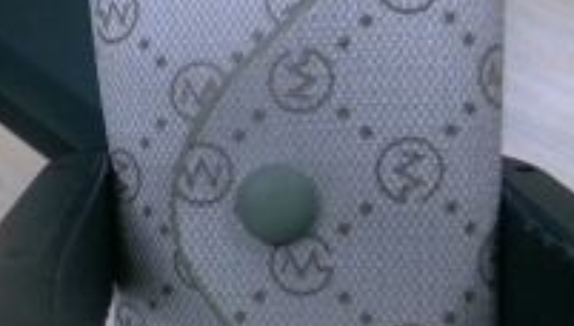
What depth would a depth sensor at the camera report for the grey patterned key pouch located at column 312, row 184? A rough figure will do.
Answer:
~8 centimeters
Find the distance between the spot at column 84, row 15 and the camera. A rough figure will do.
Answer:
~24 centimeters
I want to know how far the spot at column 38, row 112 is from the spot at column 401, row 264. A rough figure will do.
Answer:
~20 centimeters
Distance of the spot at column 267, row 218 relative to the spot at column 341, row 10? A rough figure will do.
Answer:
~3 centimeters
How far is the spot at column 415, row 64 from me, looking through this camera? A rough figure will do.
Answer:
~8 centimeters
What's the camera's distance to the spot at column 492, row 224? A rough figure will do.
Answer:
~8 centimeters
